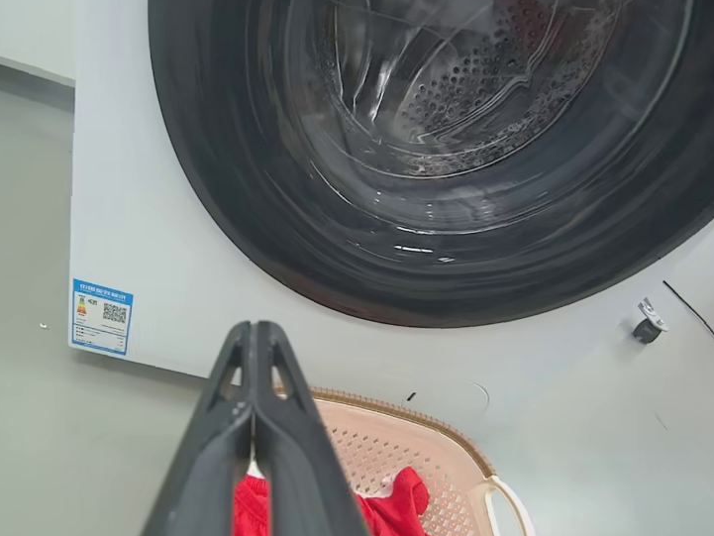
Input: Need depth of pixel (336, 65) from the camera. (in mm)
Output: 424 mm
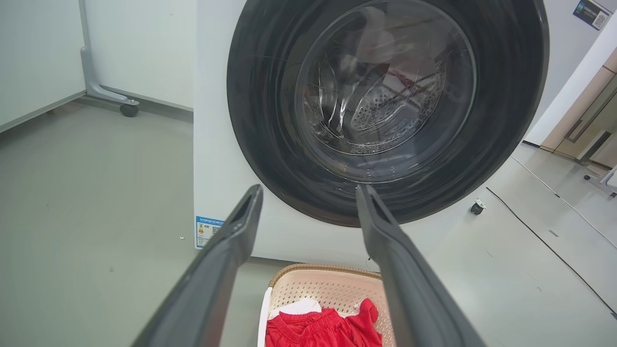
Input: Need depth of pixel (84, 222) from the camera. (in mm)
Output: 546 mm
